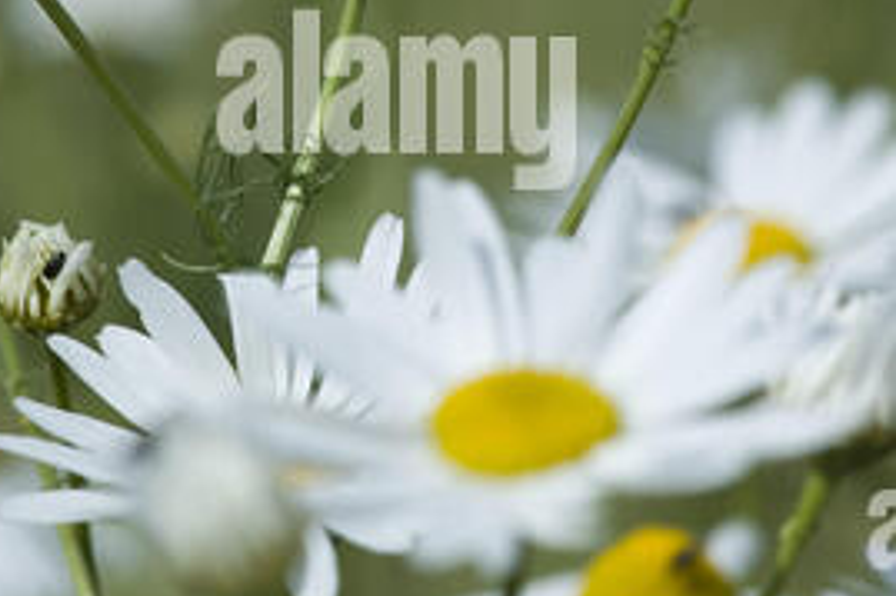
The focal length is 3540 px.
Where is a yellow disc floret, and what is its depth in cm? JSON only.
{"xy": [521, 421], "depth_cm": 25.8}
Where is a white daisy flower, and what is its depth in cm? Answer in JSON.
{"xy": [544, 377], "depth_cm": 26.4}
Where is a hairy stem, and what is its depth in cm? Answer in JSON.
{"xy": [661, 34], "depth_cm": 30.3}
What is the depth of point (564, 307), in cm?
26.5
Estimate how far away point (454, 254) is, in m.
0.267
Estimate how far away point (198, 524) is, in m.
0.240
